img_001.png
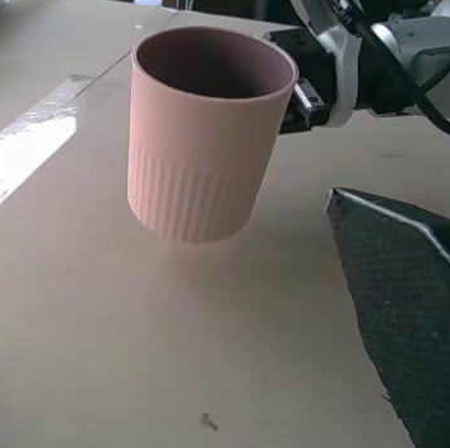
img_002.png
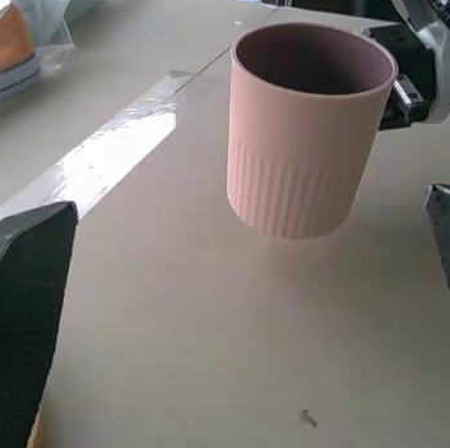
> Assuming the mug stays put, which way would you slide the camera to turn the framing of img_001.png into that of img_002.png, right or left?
left
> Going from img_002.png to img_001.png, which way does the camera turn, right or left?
right
